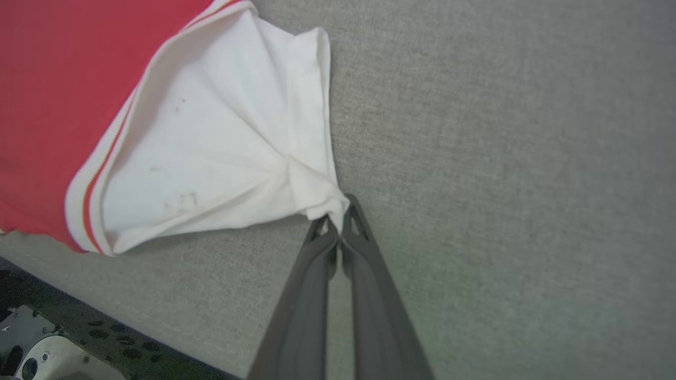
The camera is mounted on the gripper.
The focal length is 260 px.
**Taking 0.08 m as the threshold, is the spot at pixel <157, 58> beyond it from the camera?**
Yes.

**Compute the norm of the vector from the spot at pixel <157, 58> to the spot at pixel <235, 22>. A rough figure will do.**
0.05 m.

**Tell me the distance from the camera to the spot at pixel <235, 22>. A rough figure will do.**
0.14 m.

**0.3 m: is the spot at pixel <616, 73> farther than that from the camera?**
No.

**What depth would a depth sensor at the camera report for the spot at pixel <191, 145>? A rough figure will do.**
0.14 m.

